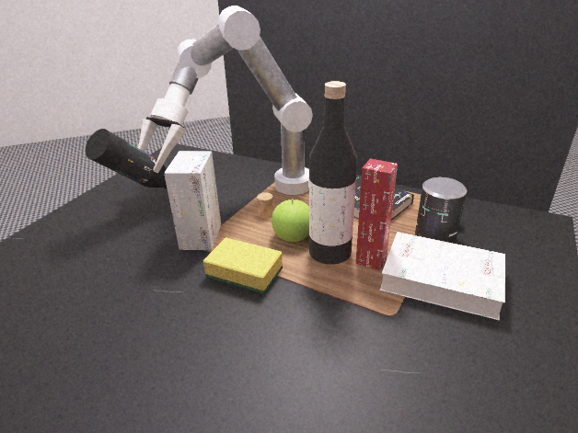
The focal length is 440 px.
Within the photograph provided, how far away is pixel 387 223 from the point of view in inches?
27.45

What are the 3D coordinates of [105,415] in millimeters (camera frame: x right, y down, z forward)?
(-221, 241, 531)

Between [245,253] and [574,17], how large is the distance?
0.904 meters

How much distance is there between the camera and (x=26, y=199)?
2405 mm

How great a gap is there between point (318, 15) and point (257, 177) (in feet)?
1.704

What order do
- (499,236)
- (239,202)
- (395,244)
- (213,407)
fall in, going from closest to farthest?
1. (213,407)
2. (395,244)
3. (499,236)
4. (239,202)

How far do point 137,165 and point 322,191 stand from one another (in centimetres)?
36.7

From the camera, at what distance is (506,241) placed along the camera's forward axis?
0.804 meters

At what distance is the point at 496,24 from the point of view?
1.037m

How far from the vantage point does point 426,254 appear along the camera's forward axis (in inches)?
28.20

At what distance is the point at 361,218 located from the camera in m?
0.704

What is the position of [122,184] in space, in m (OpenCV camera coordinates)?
(-0.392, -0.076, 1.031)

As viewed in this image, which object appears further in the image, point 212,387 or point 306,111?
point 306,111

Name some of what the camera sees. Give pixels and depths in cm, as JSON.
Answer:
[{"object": "box", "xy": [193, 199], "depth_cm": 74.2}, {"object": "bottle", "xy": [124, 159], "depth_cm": 79.3}, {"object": "cylinder", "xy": [265, 205], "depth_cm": 86.9}, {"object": "sponge", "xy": [243, 265], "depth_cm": 70.5}]

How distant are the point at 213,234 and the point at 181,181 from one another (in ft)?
0.423

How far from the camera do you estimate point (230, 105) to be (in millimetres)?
1483

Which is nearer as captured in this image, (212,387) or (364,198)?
(212,387)

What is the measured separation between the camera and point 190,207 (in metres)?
0.750
